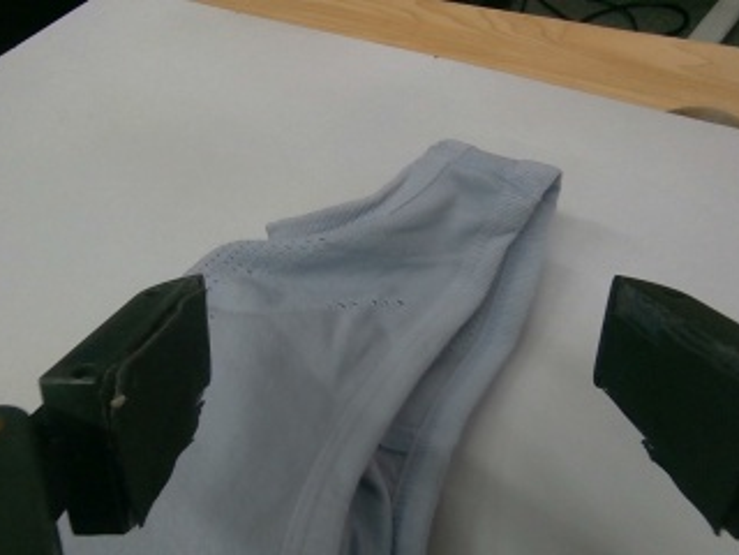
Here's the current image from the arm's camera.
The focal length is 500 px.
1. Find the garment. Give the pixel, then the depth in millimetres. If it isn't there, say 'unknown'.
column 384, row 301, 196 millimetres
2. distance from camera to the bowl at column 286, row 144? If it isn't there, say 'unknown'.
unknown
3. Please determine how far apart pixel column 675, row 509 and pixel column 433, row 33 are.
340 millimetres.
